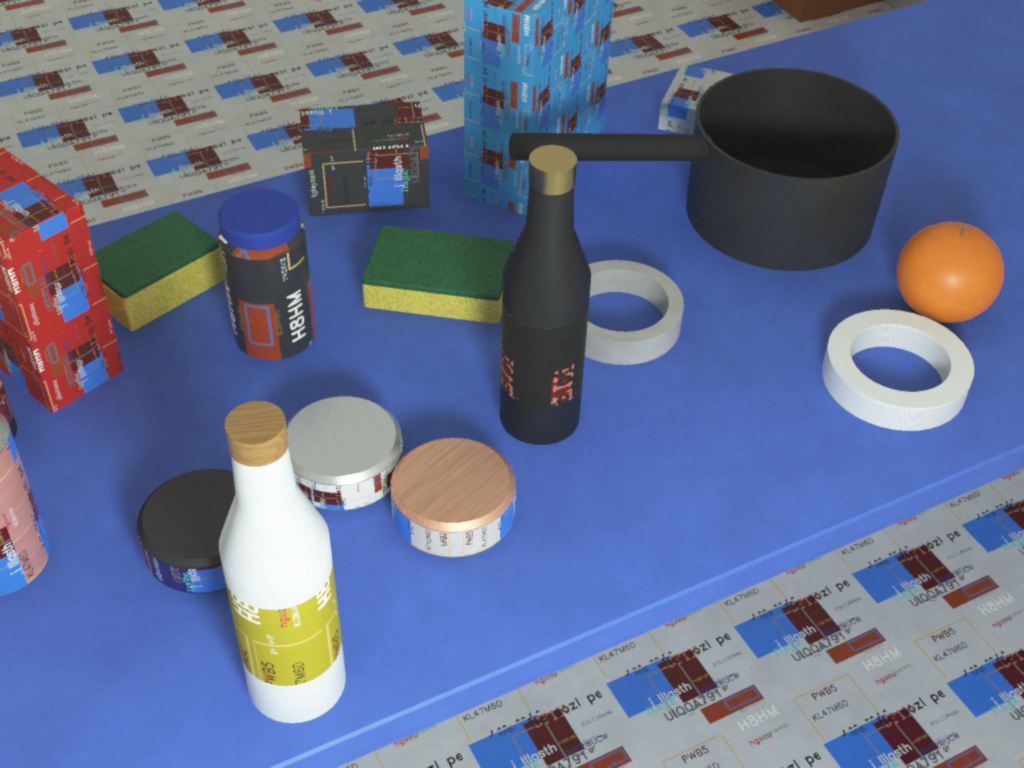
Q1. how far between the bottle at (279, 574) and the can at (344, 452)
[A] 22 centimetres
[B] 6 centimetres
[C] 11 centimetres
[D] 3 centimetres
A1. A

Q2. Tell me the distance from the camera to the pot at (775, 140).
[A] 268 centimetres
[B] 123 centimetres
[C] 56 centimetres
A2. B

Q3. Is the sponge at (436, 274) more than 53 centimetres from where the picture was taken?
[A] Yes
[B] No
A3. A

Q4. Nearer to camera: the surface at (186, 523), or the bottle at (279, 574)?
[A] the bottle at (279, 574)
[B] the surface at (186, 523)
A4. A

Q5. farther from camera: the surface at (926, 675) or the surface at (92, 521)?
[A] the surface at (92, 521)
[B] the surface at (926, 675)
A5. B

Q6. Where along the depth axis is the can at (344, 452), counting from the camera?
[A] 92 centimetres
[B] 43 centimetres
[C] 197 centimetres
[D] 423 centimetres
A6. A

